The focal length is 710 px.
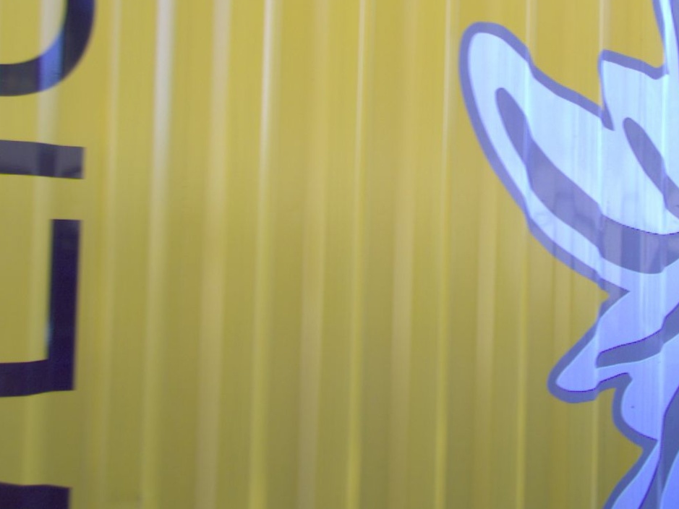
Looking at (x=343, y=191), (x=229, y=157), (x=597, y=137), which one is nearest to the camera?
(x=229, y=157)

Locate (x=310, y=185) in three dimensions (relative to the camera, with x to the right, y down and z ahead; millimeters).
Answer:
(-56, -141, 1505)

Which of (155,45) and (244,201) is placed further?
(155,45)

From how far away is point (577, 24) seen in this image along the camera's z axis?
1.75 m

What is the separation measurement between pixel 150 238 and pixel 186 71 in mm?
440

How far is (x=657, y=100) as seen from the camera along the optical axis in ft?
6.23

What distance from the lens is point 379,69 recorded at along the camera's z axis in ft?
5.06

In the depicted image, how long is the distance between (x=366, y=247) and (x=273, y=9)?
1.91 feet

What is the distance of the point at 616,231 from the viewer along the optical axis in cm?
188

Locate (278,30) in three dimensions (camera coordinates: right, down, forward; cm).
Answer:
(-14, -51, 167)

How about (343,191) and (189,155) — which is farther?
(343,191)

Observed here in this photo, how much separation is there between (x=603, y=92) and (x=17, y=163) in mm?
1408

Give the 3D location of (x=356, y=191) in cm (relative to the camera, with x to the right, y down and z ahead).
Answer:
(4, -13, 149)

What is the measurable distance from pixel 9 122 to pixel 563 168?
126cm

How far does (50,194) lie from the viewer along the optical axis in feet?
4.54

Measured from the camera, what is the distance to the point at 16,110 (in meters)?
1.54

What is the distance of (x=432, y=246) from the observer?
1573 millimetres

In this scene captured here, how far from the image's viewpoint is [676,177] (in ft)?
6.45

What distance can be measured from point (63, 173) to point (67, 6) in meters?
0.33

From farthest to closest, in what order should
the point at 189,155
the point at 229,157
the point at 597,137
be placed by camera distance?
the point at 597,137 → the point at 229,157 → the point at 189,155

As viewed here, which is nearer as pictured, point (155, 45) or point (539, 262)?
point (155, 45)

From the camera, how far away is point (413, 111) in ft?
5.04

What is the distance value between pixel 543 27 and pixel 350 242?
78cm
